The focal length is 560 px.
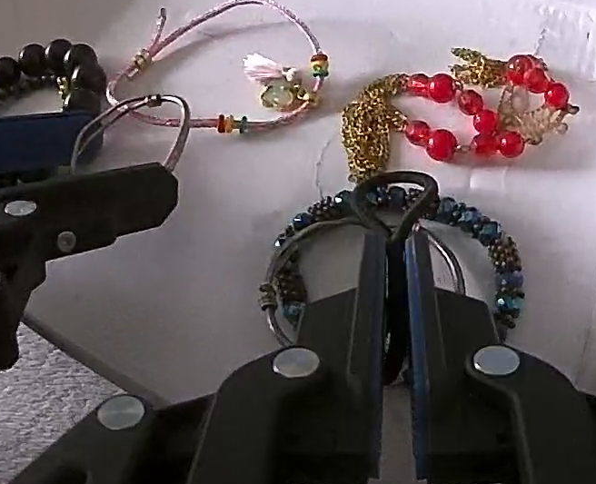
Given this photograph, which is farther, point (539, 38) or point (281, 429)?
point (539, 38)

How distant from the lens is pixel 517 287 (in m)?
0.131

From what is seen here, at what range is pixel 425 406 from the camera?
0.075 m

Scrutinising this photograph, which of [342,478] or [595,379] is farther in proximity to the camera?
[595,379]

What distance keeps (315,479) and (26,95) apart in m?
0.208

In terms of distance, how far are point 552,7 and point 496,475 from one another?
0.585 ft

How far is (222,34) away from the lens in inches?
8.30

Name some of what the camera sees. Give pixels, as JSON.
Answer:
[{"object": "black hair tie", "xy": [397, 191]}, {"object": "blue beaded bracelet", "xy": [488, 240]}]

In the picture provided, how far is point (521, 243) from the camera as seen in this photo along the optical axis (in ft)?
0.464

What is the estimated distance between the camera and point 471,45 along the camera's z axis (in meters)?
0.181

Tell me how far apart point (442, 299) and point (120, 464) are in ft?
0.199

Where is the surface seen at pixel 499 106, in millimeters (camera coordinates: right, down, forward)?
(61, -40, 158)

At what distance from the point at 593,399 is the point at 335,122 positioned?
126 mm

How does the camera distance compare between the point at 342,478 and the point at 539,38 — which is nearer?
the point at 342,478

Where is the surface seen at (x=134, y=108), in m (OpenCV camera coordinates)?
(-0.061, -0.046, 0.196)

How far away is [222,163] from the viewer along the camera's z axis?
17.7 cm

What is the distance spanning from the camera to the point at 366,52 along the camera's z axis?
0.190 metres

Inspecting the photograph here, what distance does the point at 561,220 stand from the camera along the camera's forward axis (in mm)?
142
